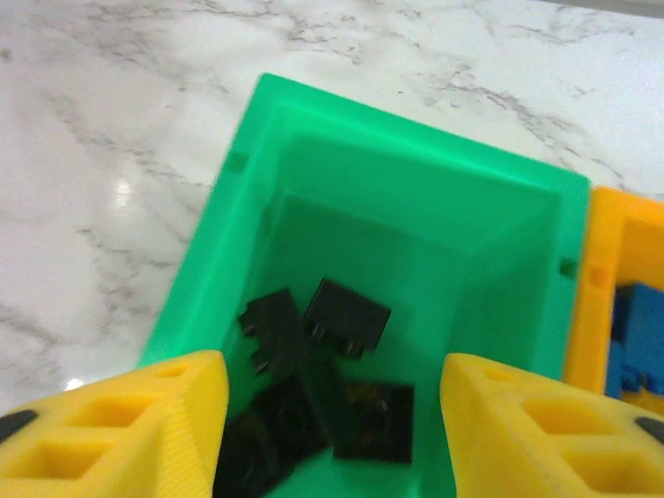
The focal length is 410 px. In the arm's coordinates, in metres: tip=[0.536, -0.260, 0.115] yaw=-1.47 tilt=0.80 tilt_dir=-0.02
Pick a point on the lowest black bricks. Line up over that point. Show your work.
Lowest black bricks: at (342, 316)
Spot straight below the gripper: (314, 368)
Error right in the image: about 0.010 m
Error up in the image: about 0.021 m
Image right, in the arm's axes = (cos(yaw), sin(yaw)) = (cos(-1.47), sin(-1.47)) = (0.101, -0.995)
Image up, in the arm's axes = (-sin(yaw), cos(yaw)) = (0.995, 0.101)
Move = error right * image right + error up * image up = 0.010 * (0.101, -0.995) + 0.021 * (0.995, 0.101) = (0.022, -0.008) m
Target = tip + move = (0.536, -0.260) + (0.022, -0.008) = (0.558, -0.268) m
Length of the move = sqrt(0.022^2 + (-0.008)^2) = 0.023 m
Lined up before the move (within 0.02 m)? 0.023 >= 0.02, so no
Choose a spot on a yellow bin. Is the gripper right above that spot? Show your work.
Yellow bin: at (607, 281)
Spot straight below the gripper: (314, 368)
Error right in the image: about 0.088 m
Error up in the image: about 0.029 m
Image right, in the arm's axes = (cos(yaw), sin(yaw)) = (cos(-1.47), sin(-1.47)) = (0.101, -0.995)
Image up, in the arm's axes = (-sin(yaw), cos(yaw)) = (0.995, 0.101)
Move = error right * image right + error up * image up = 0.088 * (0.101, -0.995) + 0.029 * (0.995, 0.101) = (0.038, -0.085) m
Target = tip + move = (0.536, -0.260) + (0.038, -0.085) = (0.574, -0.345) m
Length of the move = sqrt(0.038^2 + (-0.085)^2) = 0.093 m
Lined up (within 0.02 m)? 0.093 >= 0.02, so no
